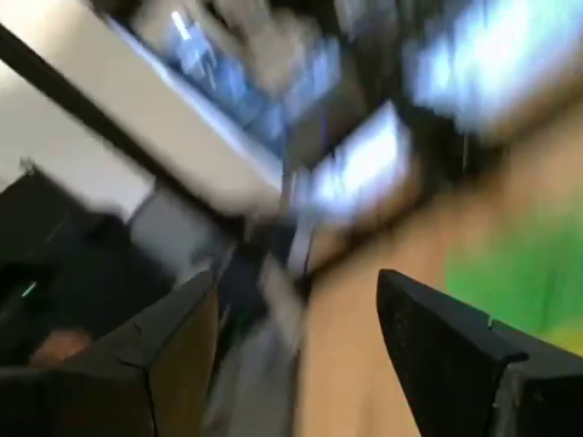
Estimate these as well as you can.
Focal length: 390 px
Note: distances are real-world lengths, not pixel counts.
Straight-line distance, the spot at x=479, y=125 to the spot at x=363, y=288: 336 millimetres.
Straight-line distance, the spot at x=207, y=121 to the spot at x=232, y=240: 2832 millimetres.
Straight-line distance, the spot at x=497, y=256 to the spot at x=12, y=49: 688 millimetres.
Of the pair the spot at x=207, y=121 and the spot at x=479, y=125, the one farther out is the spot at x=207, y=121.
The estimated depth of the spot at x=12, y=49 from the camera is 527 millimetres.
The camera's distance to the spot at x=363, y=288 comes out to 656 millimetres.
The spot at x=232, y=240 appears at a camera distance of 712 millimetres.
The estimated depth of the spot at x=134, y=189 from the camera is 2564 millimetres.
